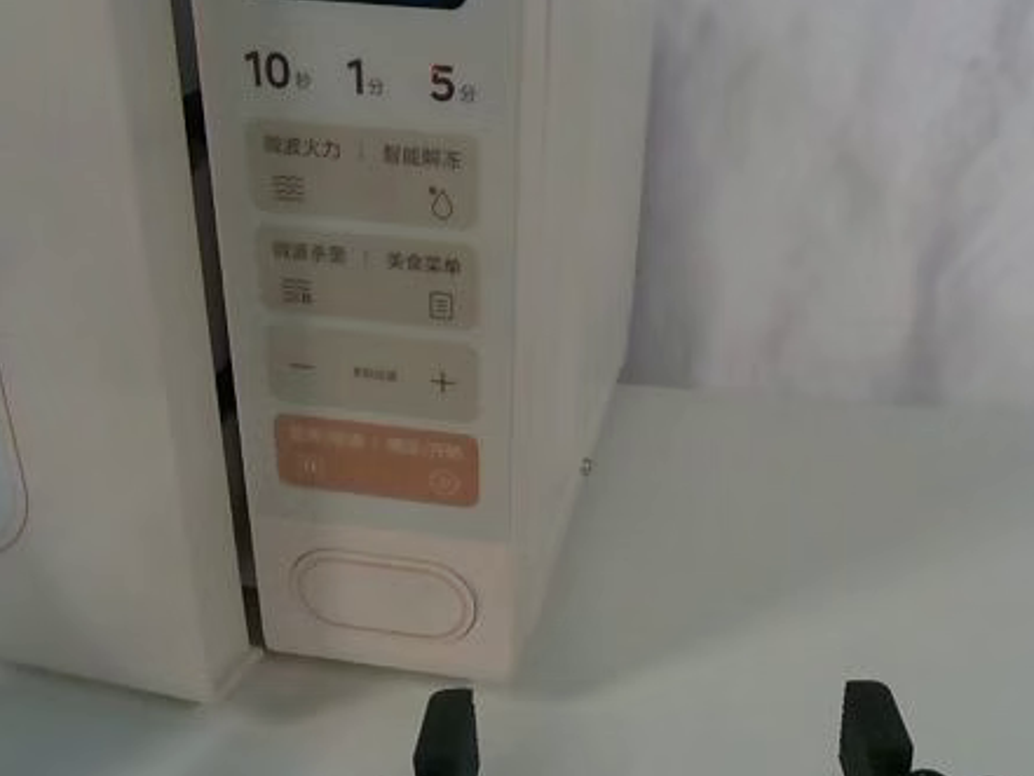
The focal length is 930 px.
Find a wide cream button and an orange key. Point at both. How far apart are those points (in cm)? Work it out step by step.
Wide cream button: at (385, 594), depth: about 27.7 cm
Orange key: at (378, 458), depth: about 25.6 cm
Difference in the image plane: about 4.2 cm
Depth difference = 27.7 - 25.6 = 2.1 cm
Straight-line distance = sqrt(difference in the image plane^2 + depth difference^2) = sqrt(4.2^2 + 2.1^2) = 4.7 cm
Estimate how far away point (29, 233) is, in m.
0.219
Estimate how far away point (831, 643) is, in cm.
33.8
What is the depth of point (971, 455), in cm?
48.4
